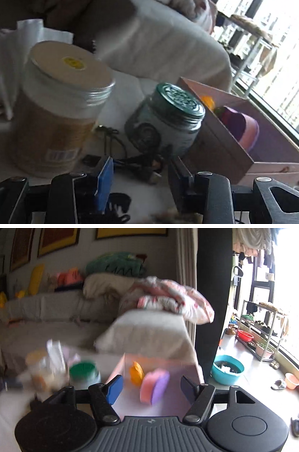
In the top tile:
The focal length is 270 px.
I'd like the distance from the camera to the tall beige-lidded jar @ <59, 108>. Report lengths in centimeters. 18.9cm
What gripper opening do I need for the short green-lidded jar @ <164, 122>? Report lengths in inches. 2.9in
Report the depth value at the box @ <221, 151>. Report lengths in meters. 0.319m
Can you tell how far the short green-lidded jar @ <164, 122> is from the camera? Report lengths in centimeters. 28.4cm
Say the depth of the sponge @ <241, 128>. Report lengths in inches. 14.9in
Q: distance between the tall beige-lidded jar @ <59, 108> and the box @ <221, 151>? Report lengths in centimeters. 21.4cm
